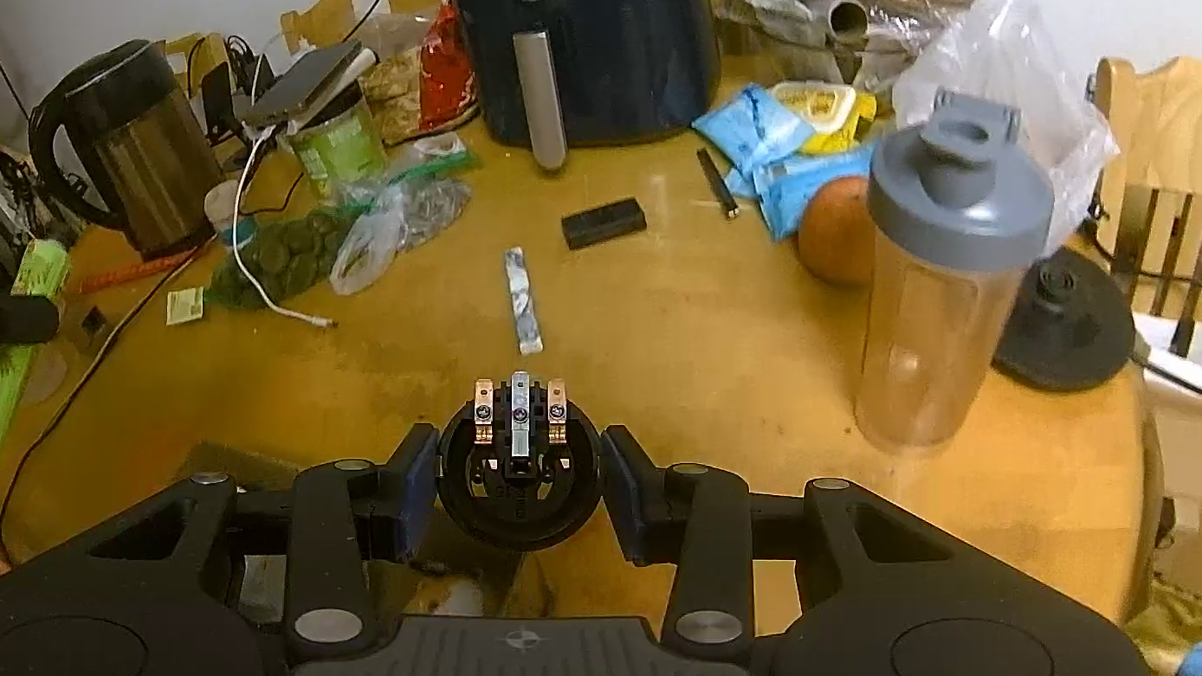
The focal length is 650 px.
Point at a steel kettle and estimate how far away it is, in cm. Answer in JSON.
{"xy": [130, 151], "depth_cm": 66.0}
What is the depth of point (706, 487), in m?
0.096
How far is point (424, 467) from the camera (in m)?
0.121
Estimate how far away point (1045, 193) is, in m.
0.206
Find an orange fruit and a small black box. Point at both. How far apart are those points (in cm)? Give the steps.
Orange fruit: at (836, 233), depth ≈ 41.1 cm
Small black box: at (604, 224), depth ≈ 54.0 cm
Offset across the image ≈ 14.8 cm
Depth offset = 54.0 - 41.1 = 12.9 cm
Straight-line distance = √(offset across the image² + depth offset²) = √(14.8² + 12.9²) = 19.6 cm
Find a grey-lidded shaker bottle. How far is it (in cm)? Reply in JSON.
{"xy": [935, 280], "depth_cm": 24.1}
